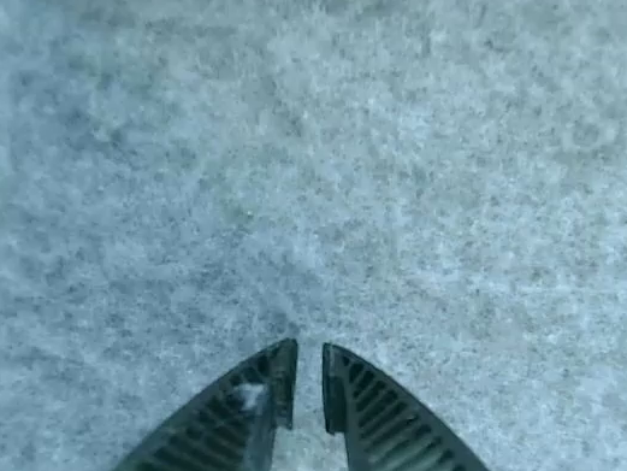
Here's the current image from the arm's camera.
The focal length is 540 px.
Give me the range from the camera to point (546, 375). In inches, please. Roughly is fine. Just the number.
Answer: 5
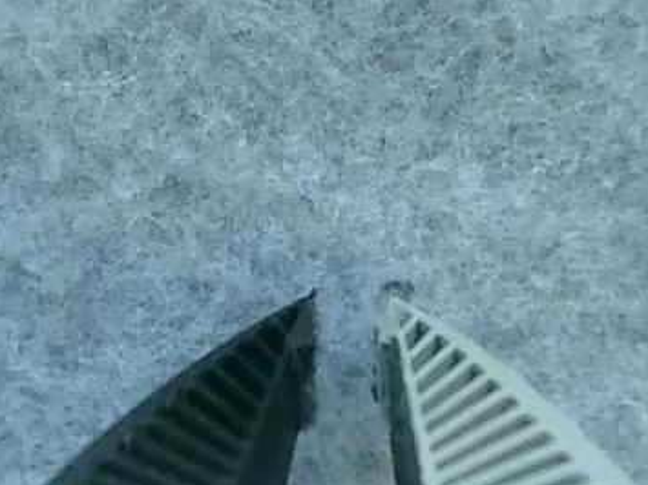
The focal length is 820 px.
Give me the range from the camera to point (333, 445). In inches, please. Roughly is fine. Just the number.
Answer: 5
